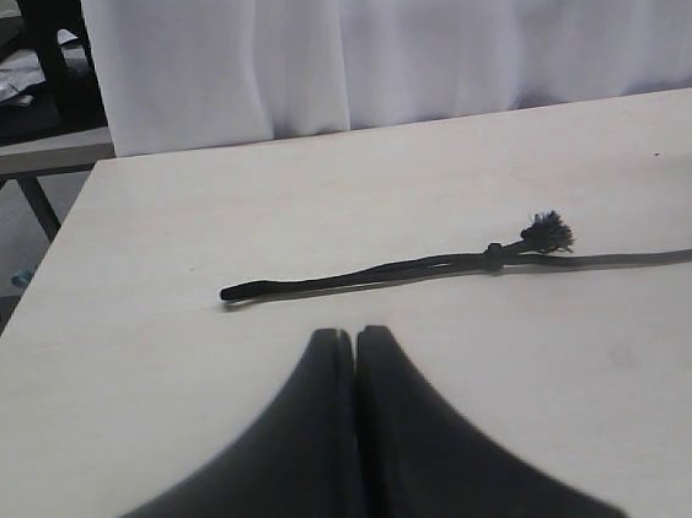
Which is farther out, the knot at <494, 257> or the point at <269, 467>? The knot at <494, 257>
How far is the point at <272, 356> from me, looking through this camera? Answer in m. 0.403 m
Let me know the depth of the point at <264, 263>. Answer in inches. 19.2 in
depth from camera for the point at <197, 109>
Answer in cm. 64.1 cm
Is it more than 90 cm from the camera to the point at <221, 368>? No
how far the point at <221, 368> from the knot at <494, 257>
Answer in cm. 21.3 cm
